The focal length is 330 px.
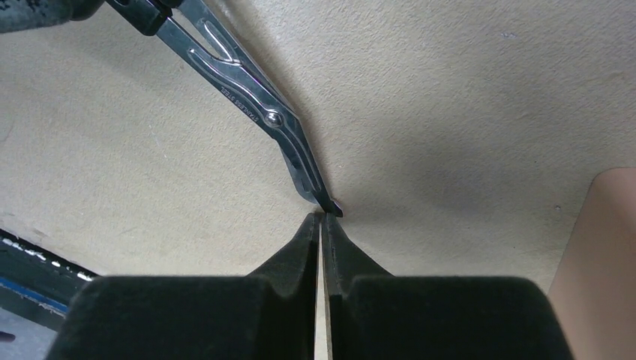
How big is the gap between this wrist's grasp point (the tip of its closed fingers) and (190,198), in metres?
0.066

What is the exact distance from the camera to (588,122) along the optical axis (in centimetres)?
10.4

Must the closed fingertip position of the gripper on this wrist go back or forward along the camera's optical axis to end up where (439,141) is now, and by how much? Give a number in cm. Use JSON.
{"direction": "back", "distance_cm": 3.2}

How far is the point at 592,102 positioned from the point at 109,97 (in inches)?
6.91

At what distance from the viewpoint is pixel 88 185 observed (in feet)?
0.559

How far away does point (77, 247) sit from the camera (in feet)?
0.689

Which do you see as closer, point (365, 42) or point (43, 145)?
point (365, 42)

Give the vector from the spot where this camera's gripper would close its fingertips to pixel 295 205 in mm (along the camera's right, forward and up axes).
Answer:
(-11, 1, 6)

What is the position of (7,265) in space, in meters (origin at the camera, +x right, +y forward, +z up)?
(-0.230, 0.235, -0.059)

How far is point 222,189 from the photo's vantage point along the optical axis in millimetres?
153

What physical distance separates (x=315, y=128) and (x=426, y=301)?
3.87 inches

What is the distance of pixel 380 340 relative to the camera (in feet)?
0.101

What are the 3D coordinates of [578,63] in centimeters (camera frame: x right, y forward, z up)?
(7.5, 9.4, 3.6)

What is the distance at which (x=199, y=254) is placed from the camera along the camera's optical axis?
7.44 inches

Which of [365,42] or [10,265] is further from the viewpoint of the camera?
[10,265]

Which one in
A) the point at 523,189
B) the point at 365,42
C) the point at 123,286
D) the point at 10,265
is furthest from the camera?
the point at 10,265

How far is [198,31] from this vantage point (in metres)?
0.102

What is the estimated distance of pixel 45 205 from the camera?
0.188m

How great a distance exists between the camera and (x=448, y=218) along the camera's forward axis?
138 mm

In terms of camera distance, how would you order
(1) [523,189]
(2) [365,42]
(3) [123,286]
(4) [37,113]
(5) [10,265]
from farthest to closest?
(5) [10,265] > (4) [37,113] > (1) [523,189] > (2) [365,42] > (3) [123,286]

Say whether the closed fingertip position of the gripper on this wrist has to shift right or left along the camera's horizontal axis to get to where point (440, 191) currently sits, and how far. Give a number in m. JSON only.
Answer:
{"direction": "right", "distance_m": 0.048}

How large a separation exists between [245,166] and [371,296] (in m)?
0.117

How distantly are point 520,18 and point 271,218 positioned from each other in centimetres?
12.3

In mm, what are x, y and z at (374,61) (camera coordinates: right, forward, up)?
(16, 105, 40)

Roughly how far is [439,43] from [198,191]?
122 millimetres

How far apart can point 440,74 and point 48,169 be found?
195 mm

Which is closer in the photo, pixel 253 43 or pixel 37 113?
pixel 253 43
